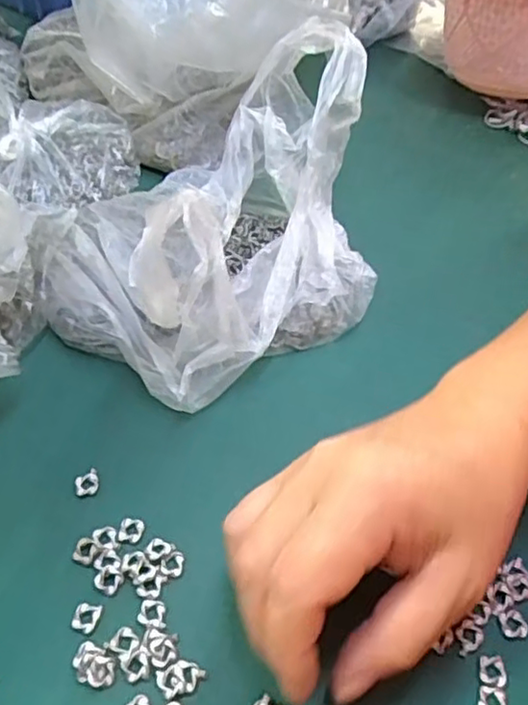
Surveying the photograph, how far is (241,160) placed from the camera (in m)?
0.37

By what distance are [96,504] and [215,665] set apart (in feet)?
0.27

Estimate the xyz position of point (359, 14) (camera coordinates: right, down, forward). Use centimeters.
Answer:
(8.4, -29.6, 54.6)

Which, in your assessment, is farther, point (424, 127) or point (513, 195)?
point (424, 127)

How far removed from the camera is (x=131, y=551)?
10.83 inches

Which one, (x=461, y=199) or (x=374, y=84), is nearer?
(x=461, y=199)

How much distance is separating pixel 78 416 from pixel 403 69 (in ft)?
1.36

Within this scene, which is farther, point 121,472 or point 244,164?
point 244,164

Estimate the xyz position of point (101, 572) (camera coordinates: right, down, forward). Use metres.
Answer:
(-0.067, 0.089, 0.267)

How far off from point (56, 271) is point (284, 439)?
153mm

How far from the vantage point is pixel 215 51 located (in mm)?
402

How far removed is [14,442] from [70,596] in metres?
0.08

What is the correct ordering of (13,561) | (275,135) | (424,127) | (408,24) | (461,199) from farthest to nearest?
(408,24) → (424,127) → (461,199) → (275,135) → (13,561)

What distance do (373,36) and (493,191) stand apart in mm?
192

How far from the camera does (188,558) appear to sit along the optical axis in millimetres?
275

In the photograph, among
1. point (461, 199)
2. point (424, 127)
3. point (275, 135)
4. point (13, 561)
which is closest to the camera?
point (13, 561)

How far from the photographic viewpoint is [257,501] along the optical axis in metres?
0.24

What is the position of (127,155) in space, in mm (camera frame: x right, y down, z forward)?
(-93, -133, 423)

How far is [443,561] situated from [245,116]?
273mm

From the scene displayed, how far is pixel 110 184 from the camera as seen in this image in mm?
405

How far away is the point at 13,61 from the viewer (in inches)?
18.55

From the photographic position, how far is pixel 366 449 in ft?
0.73

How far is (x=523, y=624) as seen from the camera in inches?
10.54
